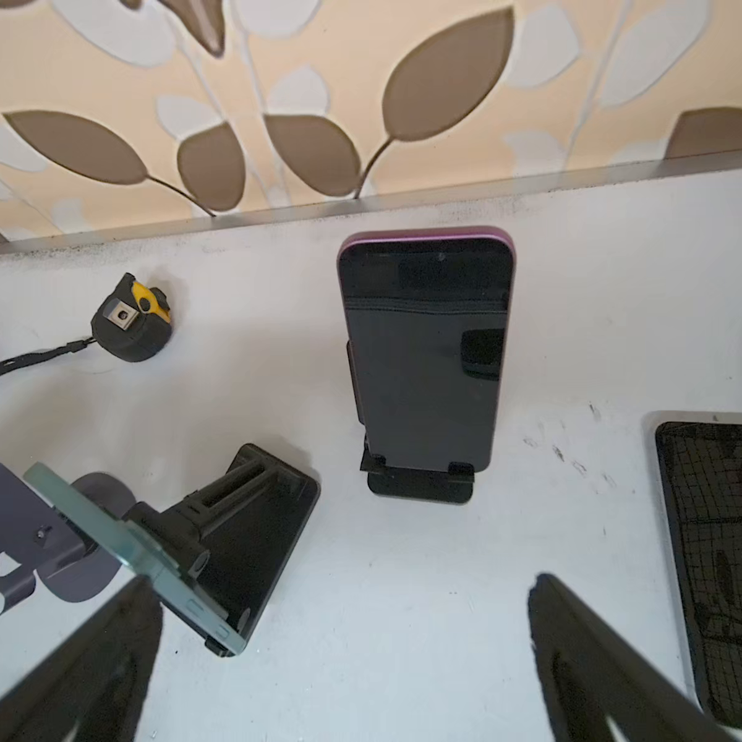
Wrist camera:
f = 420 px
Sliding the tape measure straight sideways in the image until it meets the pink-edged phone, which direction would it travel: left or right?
right

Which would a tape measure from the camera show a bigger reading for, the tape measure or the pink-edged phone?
the tape measure

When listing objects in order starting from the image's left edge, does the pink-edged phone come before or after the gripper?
after

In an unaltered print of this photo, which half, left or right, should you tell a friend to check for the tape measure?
left

